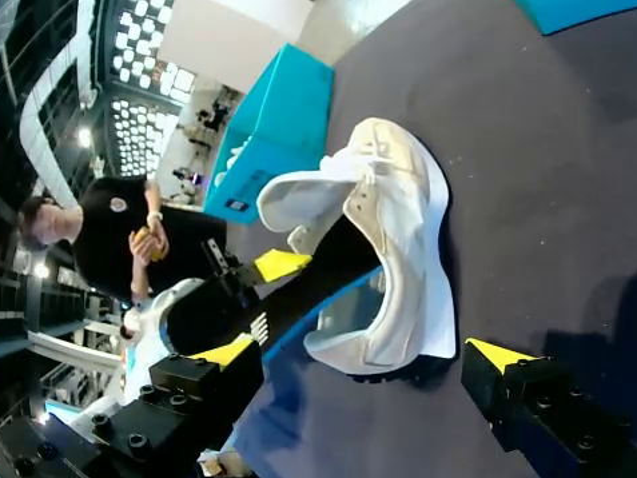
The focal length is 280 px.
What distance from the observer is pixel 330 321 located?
9.12 inches

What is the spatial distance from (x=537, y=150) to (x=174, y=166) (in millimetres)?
7709

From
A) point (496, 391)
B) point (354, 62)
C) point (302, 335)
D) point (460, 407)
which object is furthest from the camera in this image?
point (354, 62)

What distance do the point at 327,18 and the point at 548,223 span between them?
515.3 cm

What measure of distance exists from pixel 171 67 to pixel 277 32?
3.156 meters

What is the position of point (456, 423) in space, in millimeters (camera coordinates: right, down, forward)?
(114, 165, 186)

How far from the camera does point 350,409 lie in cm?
29.7

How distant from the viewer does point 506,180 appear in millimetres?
205

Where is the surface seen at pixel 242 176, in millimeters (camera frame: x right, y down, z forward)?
(-155, -123, 541)

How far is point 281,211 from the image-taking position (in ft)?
0.761

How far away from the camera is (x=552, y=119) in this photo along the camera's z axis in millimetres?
170

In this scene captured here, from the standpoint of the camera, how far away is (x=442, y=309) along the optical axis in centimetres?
21.9

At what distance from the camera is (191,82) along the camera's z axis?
5.971 m

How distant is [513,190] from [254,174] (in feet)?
1.479

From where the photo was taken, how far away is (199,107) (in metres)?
6.582

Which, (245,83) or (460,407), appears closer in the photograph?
(460,407)

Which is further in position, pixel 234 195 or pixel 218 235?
pixel 218 235

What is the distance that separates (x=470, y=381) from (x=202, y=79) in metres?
7.891

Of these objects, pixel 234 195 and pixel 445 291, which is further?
pixel 234 195

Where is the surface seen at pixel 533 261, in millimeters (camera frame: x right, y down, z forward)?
(166, 17, 171)

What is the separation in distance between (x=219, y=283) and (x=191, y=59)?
6.462 m

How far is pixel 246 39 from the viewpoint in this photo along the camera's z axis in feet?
14.438

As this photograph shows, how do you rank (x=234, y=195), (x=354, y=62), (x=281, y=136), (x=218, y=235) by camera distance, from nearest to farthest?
(x=281, y=136) < (x=354, y=62) < (x=234, y=195) < (x=218, y=235)
